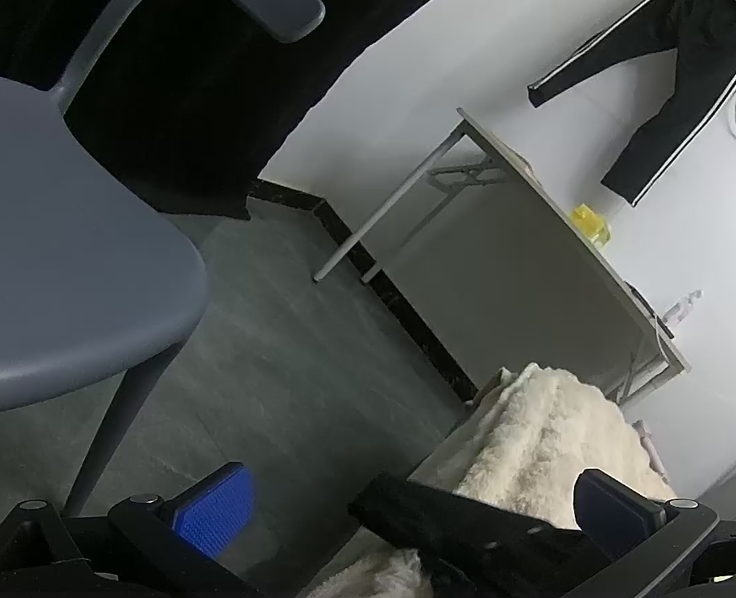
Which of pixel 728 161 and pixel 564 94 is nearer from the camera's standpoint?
pixel 728 161

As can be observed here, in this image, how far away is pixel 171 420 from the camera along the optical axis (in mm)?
844

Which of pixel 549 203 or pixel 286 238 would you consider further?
pixel 286 238

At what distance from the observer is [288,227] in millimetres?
1831

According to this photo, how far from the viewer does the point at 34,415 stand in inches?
24.87

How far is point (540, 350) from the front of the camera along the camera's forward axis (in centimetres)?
169.3

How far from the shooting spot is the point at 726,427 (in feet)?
4.57

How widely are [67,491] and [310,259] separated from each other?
4.128ft

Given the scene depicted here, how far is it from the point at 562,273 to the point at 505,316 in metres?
0.25

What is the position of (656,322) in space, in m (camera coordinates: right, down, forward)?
(0.735, 0.047, 1.163)

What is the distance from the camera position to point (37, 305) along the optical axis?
0.25m

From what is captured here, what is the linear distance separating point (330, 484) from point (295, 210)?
1.26 m

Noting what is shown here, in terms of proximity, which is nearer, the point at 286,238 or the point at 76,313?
the point at 76,313

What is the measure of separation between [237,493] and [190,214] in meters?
1.40

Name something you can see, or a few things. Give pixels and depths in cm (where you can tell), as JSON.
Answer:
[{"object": "grey plastic chair", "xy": [23, 276], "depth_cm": 25.5}, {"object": "black garment", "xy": [464, 531]}, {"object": "folding table", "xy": [548, 203], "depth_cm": 131.9}, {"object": "white fluffy blanket", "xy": [539, 433], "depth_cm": 53.7}, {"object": "dark grey floor", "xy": [308, 357], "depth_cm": 130.5}]

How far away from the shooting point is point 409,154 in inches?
75.69

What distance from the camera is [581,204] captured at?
1.63 metres

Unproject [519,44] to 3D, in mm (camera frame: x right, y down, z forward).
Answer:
(548, -986, 1722)
